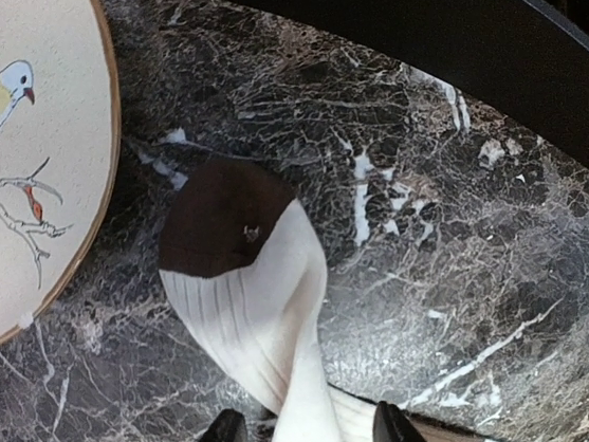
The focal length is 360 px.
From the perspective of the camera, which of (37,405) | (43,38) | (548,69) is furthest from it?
(37,405)

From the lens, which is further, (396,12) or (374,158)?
(374,158)

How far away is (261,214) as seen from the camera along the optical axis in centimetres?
14.1

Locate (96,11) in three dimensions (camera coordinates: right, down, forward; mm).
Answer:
(-75, -80, 108)

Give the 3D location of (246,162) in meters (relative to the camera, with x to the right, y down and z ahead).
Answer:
(-0.019, -0.024, 0.144)

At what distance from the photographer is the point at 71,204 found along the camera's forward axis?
0.124 metres

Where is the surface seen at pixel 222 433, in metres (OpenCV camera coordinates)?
(-0.017, 0.048, 0.072)

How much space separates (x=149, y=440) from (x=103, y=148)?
0.472 feet

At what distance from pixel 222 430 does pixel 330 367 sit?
0.307ft

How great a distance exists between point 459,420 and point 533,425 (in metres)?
0.068

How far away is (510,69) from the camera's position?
112mm

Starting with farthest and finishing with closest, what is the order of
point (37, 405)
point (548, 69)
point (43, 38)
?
point (37, 405)
point (43, 38)
point (548, 69)

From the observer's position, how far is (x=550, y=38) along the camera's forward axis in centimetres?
8.2

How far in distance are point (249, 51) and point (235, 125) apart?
0.109 feet

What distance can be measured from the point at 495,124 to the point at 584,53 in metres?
0.076

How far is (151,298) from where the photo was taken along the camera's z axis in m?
0.148

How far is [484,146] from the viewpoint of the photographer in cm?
15.5

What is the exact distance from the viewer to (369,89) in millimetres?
148

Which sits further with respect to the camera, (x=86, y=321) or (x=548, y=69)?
(x=86, y=321)

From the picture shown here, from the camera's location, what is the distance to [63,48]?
0.119 meters

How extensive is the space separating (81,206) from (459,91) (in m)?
0.169

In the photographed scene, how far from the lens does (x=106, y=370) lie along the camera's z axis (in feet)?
0.489

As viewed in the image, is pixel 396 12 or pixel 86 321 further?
pixel 86 321
